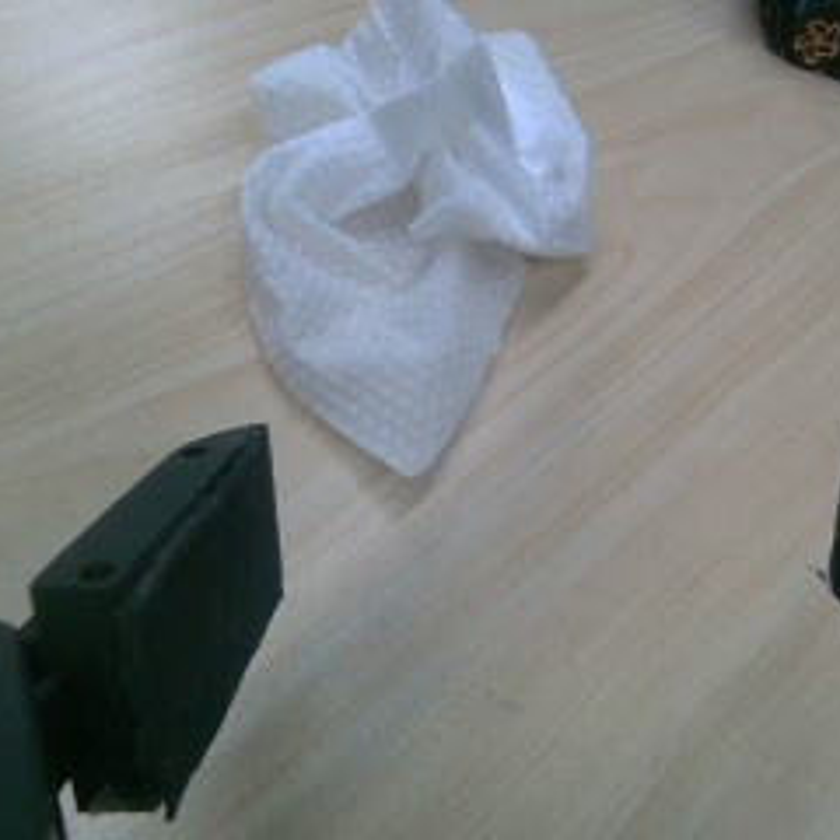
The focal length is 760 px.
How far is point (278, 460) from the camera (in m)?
0.153
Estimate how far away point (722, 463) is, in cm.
17.7
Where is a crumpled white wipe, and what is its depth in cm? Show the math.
Location: (418, 225)
Endpoints: (261, 110), (515, 295)
Apparent size = sqrt((515 - 261)^2 + (295 - 110)^2) = 314 px
Physical size ≈ 7.6 cm
Depth = focal length * physical size / apparent size = 760 * 7.6 / 314 = 18.4 cm
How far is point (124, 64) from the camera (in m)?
0.201
